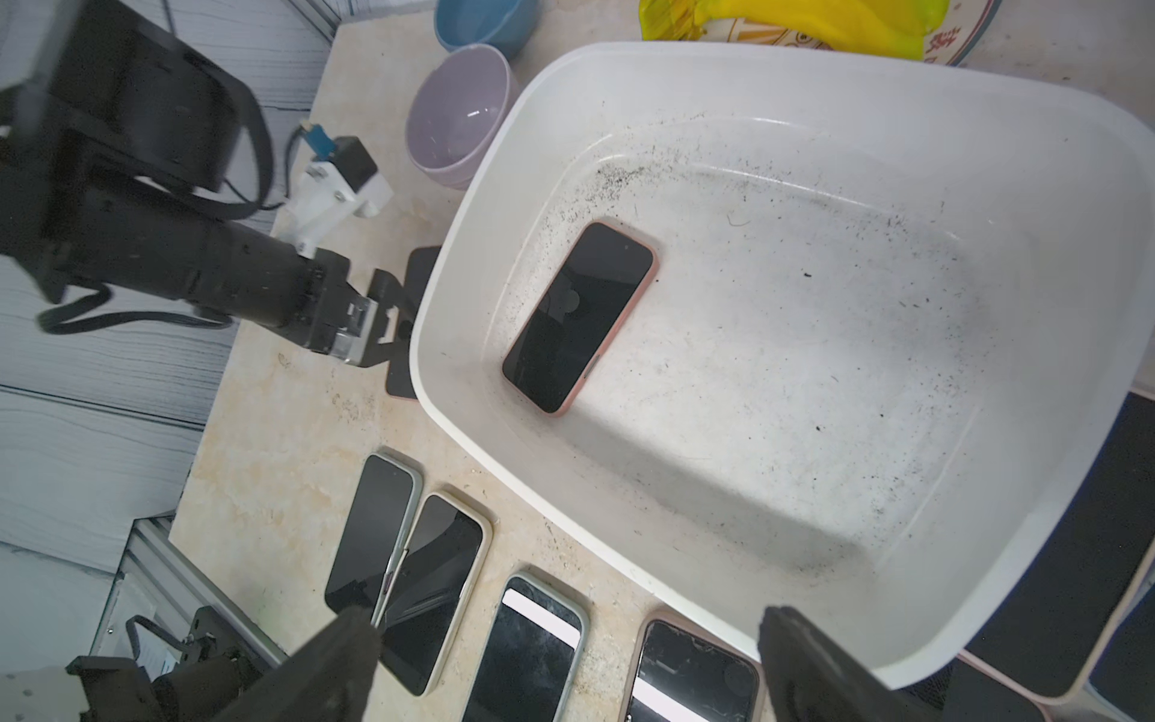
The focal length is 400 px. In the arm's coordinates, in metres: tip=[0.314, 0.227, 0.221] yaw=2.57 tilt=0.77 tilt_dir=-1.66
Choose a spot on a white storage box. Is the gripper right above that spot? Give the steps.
White storage box: at (813, 73)
Spot straight below the gripper: (693, 519)
Offset right in the picture: about 0.085 m
Offset up in the picture: about 0.232 m
Picture right, in the arm's axes = (cos(yaw), sin(yaw)) = (cos(2.57), sin(2.57)) = (-0.841, 0.541)
Picture up, in the arm's axes = (-sin(yaw), cos(yaw)) = (-0.541, -0.841)
Move = offset right * picture right + offset up * picture up = 0.085 * (-0.841, 0.541) + 0.232 * (-0.541, -0.841) = (-0.197, -0.149) m
New position = tip + move = (0.314, 0.227) + (-0.197, -0.149) = (0.117, 0.078) m
Distance to move = sqrt((-0.197)^2 + (-0.149)^2) = 0.247 m
Lined up (within 0.02 m)? 0.247 >= 0.02, so no
